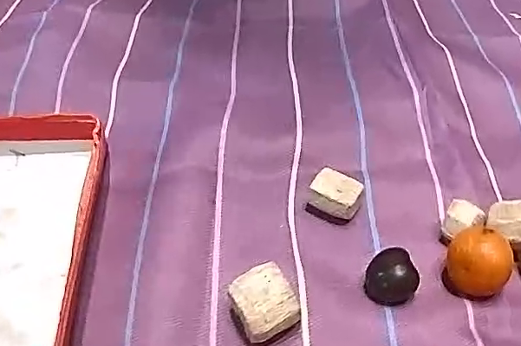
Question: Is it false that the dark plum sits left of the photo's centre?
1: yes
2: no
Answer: 1

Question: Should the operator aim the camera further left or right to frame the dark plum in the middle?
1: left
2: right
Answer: 2

